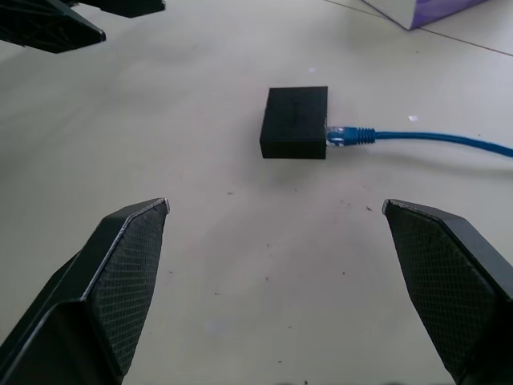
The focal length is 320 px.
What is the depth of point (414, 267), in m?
0.084
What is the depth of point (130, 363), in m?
0.069
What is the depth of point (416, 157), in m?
0.184
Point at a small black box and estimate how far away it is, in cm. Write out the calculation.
Pixel: (296, 111)
Edge pixels: (263, 121), (325, 123)
Size in pixels = √((325 − 263)² + (123 − 121)²) = 62 px
True size ≈ 4.1 cm
Distance from the camera = focal length × true size ÷ size in pixels = 320 × 4.1 ÷ 62 = 21.2 cm
